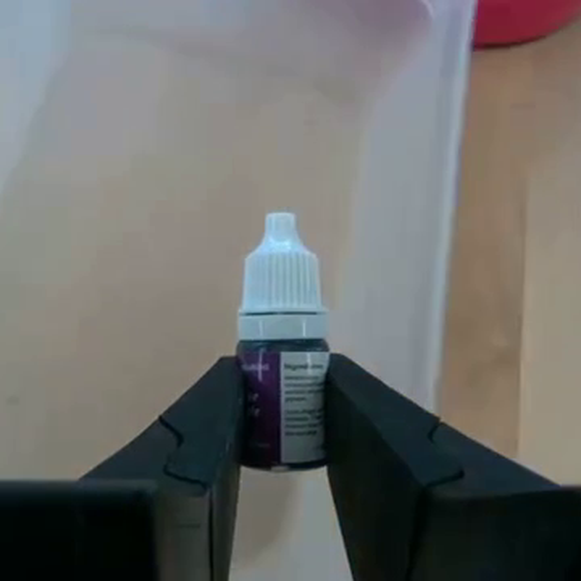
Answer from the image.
**What's the actual width across the white cap? Reply in plain English.**
My estimate is 1.5 cm.

**Give me the depth of the white cap. Reply in plain English.**
Looks like 9.8 cm.

